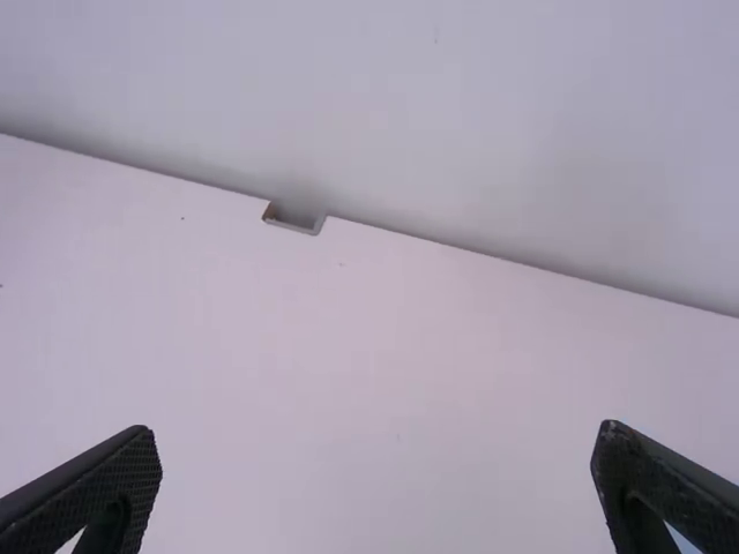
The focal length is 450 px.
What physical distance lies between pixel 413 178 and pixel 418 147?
38mm

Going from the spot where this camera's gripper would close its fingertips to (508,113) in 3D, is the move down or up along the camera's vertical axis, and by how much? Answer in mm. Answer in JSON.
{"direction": "up", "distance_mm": 170}

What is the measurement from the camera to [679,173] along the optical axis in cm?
35.9

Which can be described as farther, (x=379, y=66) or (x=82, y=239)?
(x=82, y=239)

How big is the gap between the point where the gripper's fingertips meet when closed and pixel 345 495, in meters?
0.271

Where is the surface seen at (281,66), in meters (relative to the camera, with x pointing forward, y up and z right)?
(0.387, 0.186, -0.077)

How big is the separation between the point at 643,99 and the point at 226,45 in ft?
1.094

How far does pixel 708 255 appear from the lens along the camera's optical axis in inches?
16.35

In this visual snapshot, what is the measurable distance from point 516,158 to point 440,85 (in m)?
0.093

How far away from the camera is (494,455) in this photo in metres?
0.358

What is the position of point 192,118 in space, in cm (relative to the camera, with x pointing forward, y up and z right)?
(46.5, 17.0, -18.5)

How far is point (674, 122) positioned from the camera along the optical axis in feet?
1.080

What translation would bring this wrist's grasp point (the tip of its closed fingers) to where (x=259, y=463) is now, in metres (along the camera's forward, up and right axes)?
(0.251, -0.104, -0.086)

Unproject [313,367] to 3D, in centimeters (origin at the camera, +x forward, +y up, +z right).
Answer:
(39.2, -7.4, -5.0)

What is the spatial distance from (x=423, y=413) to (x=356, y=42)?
0.301 m

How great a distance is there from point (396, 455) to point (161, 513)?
17.6 centimetres

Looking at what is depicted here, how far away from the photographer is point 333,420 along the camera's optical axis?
36.7 cm

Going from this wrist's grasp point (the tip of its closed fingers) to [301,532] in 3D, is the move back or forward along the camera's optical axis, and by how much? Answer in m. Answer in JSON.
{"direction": "forward", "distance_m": 0.225}

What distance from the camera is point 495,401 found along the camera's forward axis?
0.383 meters

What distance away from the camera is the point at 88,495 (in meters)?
0.073

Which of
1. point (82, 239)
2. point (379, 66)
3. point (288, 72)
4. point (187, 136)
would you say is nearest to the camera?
point (379, 66)

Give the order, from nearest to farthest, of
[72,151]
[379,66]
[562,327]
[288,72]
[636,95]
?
[636,95]
[379,66]
[288,72]
[562,327]
[72,151]

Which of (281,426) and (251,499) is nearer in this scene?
(251,499)

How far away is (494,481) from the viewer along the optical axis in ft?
1.135

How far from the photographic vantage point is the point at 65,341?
39.3 centimetres

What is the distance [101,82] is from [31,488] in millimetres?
513
